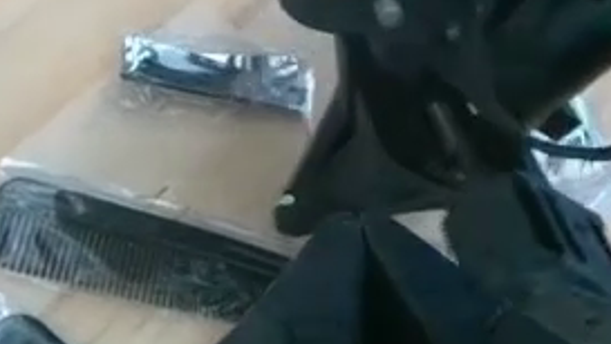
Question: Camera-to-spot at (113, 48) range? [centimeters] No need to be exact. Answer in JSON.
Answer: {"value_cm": 26}

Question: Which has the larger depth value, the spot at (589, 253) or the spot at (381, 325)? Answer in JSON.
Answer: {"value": "spot at (589, 253)"}

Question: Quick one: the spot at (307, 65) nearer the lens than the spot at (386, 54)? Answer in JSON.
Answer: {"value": false}

